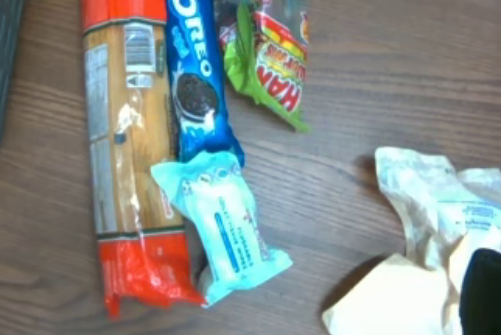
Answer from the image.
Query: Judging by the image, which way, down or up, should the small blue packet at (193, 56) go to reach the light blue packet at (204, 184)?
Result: down
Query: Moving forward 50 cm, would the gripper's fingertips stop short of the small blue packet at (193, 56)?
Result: no
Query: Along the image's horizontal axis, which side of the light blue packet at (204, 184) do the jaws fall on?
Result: left
